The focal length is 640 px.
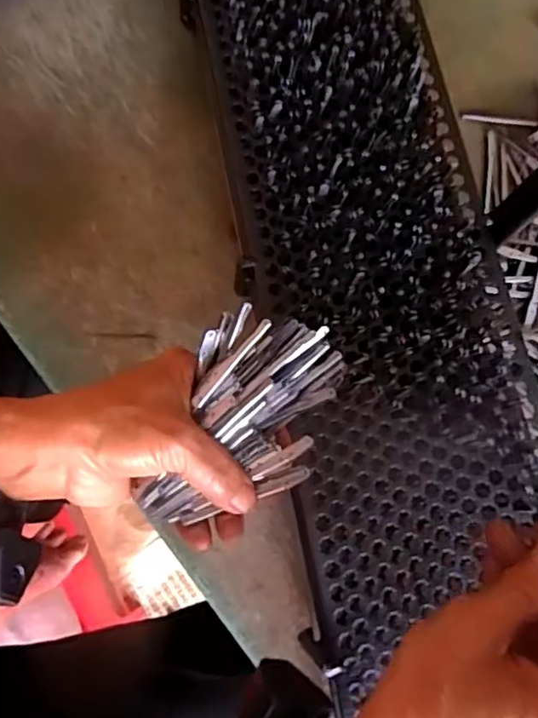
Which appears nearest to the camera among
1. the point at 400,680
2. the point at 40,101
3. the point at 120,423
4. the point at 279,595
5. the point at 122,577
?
the point at 400,680

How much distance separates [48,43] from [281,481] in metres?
0.371

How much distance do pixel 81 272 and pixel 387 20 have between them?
260mm

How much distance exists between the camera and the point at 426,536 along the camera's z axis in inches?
14.06

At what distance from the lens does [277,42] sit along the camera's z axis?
38.7 cm

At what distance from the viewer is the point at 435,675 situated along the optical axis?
0.826 ft

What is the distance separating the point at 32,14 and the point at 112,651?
476mm

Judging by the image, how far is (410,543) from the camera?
35.6 cm

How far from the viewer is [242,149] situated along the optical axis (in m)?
0.391

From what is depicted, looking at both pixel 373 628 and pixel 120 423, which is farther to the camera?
pixel 373 628

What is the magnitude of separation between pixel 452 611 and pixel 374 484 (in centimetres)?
10.2

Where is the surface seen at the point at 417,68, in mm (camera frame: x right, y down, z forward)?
(93, -184, 399)

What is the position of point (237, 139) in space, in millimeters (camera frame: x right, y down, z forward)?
(-20, -138, 394)

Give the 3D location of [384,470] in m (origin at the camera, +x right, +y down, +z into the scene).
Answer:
(0.062, 0.060, 0.363)

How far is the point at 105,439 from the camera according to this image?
284 mm

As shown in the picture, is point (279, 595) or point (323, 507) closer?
point (323, 507)

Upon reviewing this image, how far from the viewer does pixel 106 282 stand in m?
0.436

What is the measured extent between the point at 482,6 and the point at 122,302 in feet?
1.227

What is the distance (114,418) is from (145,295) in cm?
16.7

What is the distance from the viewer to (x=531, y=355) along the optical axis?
1.462 feet

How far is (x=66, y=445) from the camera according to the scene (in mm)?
283

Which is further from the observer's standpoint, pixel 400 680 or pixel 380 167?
pixel 380 167

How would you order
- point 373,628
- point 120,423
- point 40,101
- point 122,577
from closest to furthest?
point 120,423 < point 373,628 < point 40,101 < point 122,577
